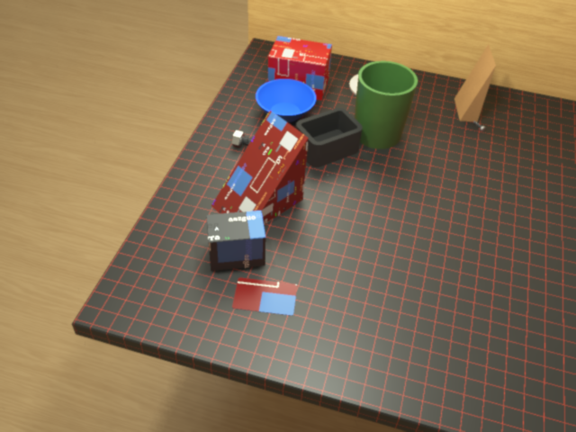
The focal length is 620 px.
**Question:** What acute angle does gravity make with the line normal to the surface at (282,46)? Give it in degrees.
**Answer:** 0°.

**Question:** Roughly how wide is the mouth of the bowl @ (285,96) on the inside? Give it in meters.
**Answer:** 0.10 meters.

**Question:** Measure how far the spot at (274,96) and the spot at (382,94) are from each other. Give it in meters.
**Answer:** 0.24 meters.

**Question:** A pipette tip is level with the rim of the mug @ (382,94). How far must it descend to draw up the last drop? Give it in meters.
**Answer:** 0.12 meters.

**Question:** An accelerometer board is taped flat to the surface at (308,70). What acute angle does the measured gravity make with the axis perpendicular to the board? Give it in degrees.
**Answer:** 90°.

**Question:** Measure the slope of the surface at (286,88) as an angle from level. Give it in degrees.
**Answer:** 56°.

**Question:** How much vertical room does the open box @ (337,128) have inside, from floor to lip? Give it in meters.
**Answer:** 0.04 meters.

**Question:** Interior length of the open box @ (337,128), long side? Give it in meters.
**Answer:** 0.08 meters.

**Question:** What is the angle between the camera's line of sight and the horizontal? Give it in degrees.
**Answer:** 47°.

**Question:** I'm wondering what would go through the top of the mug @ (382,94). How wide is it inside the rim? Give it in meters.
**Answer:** 0.09 meters.

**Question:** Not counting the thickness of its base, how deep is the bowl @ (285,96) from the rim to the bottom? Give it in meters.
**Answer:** 0.03 meters.

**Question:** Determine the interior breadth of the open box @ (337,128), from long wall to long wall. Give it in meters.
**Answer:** 0.06 meters.

